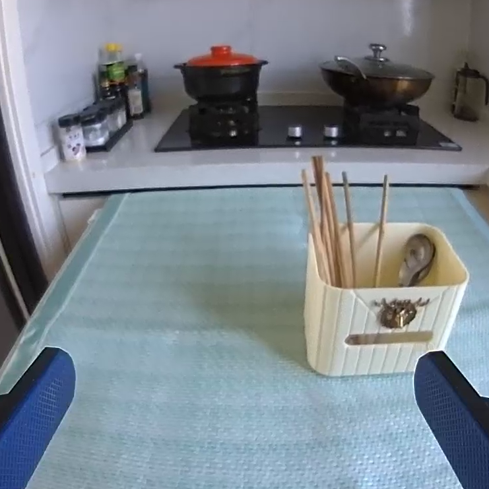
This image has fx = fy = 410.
Query: Imagine the robot picked up the metal spoon at pixel (419, 254) and placed it at the red-lidded pot at pixel (221, 75). Would it have moved the object closer to the camera or farther from the camera?
Result: farther
Query: To reach the metal spoon at pixel (419, 254), which vertical direction in the picture must the red-lidded pot at pixel (221, 75) travel?
Result: down
Query: Relative position in the image: is the red-lidded pot at pixel (221, 75) right or left of the metal spoon at pixel (419, 254)?
Result: left
Query: Looking at the gripper camera image, is the red-lidded pot at pixel (221, 75) narrower than 0.09 meters? Yes or no?
Result: No.
